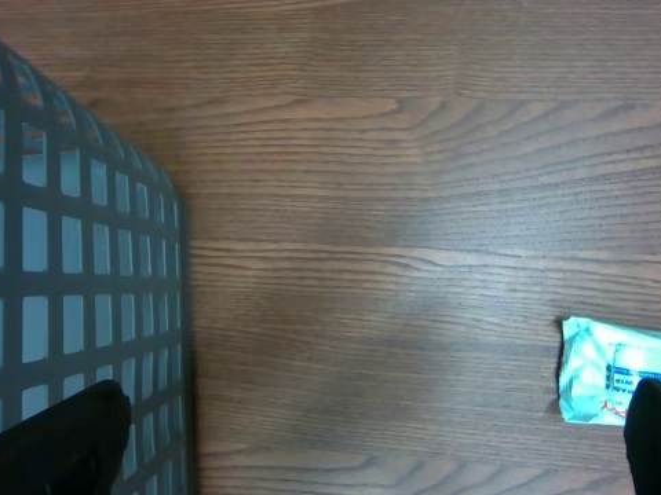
| the spot at pixel (413, 437) distance from lens | 33.8 cm. |
| farther of the spot at pixel (569, 139) and the spot at pixel (91, 369) | The spot at pixel (569, 139). |
| 3D dist the spot at pixel (325, 175) to the spot at pixel (207, 358) | 17.7 cm. |
| camera range to the spot at pixel (325, 175) | 36.7 cm. |
